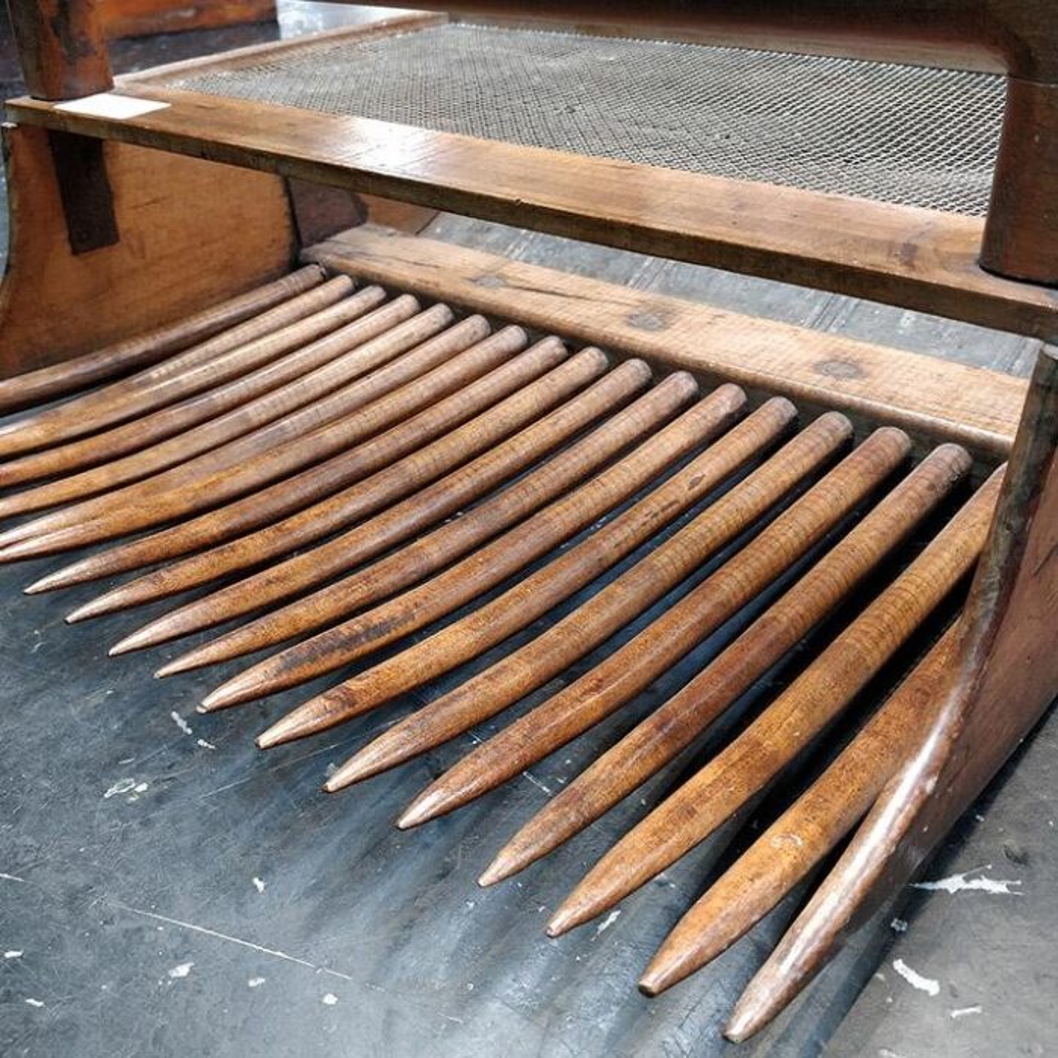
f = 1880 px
Which one is more in the foreground, the spot at column 253, row 850 or the metal mesh panel at column 665, row 109?
the spot at column 253, row 850

distance camera the curved wooden tine at column 454, row 534
Give it in cm.
approximately 74.3 centimetres

Could you estimate how far the white paper label at column 111, row 106 is from the camera? Give it in cm.
approximately 82.4 centimetres

Using depth, how far is the curved wooden tine at column 454, row 534 from the worn wooden plank at column 700, row 340? Give it in cm.
approximately 16.4 centimetres

30 centimetres — is the spot at column 1008, row 192 closer than that to the camera? Return a boolean.
false

